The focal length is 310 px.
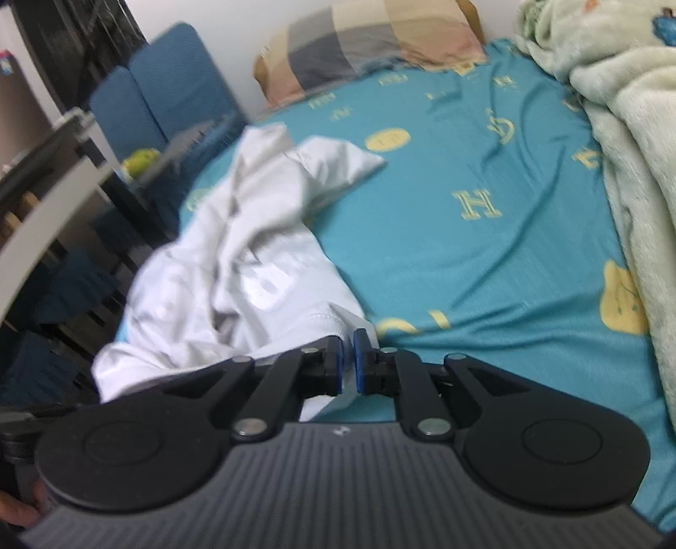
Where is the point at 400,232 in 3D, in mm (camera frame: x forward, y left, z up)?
(308, -56, 30)

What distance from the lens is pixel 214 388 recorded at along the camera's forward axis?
0.07 m

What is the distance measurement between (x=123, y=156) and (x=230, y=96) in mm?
631

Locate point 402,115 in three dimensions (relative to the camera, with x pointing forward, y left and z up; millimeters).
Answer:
(512, -105, 261)

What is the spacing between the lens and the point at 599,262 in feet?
0.68

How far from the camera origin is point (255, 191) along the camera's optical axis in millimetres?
357

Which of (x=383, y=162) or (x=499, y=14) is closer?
(x=383, y=162)

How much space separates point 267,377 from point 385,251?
230mm

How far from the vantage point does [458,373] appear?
7.8 cm

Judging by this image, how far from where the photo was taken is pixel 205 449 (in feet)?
0.15

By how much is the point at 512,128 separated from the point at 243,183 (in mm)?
401

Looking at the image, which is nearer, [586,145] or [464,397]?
[464,397]

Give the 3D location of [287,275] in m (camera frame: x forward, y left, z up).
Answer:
(0.287, 0.052, -0.013)

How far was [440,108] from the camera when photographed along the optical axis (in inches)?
19.71

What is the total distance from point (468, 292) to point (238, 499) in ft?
0.73

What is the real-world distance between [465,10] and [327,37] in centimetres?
48.6

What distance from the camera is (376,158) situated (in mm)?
397

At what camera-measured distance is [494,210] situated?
0.952ft

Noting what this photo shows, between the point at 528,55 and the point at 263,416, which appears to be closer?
the point at 263,416

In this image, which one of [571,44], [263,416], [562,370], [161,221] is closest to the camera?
[263,416]

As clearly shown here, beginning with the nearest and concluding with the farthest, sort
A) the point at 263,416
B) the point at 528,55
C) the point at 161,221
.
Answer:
the point at 263,416 → the point at 528,55 → the point at 161,221

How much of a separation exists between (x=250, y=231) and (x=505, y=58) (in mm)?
743

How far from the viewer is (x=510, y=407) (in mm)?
57
